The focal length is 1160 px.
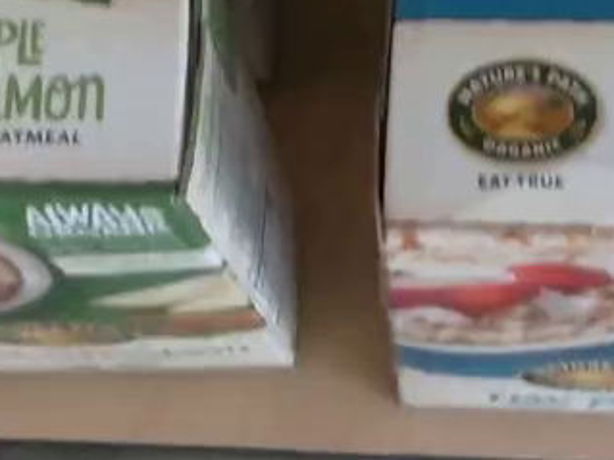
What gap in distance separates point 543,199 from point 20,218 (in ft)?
0.347

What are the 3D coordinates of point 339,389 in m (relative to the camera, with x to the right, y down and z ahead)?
(0.012, 0.058, 0.421)

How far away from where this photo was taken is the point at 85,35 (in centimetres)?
24.4

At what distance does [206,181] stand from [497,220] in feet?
0.215

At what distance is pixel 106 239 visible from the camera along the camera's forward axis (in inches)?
9.94

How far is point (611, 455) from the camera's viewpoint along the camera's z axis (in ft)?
1.343

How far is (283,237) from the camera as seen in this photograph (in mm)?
380

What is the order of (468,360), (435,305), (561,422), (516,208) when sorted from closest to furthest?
1. (516,208)
2. (435,305)
3. (468,360)
4. (561,422)

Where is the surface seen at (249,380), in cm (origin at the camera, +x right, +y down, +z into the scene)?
(-2.1, 5.5, 42.6)

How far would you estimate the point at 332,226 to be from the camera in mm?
434

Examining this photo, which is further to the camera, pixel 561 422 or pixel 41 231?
pixel 561 422

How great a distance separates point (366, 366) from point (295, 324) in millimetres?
31

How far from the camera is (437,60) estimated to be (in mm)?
232

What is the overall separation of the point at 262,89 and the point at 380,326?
0.102 metres

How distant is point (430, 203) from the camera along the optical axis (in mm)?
224

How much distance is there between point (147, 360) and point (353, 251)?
0.288ft

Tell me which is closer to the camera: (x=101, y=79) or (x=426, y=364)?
(x=101, y=79)

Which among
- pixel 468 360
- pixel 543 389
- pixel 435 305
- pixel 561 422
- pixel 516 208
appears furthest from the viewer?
pixel 561 422

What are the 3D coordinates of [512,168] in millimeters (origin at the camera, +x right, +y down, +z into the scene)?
(40, -12, 224)

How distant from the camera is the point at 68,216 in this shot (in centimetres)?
24.0

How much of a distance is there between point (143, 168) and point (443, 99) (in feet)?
0.200

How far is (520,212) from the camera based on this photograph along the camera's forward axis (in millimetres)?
221
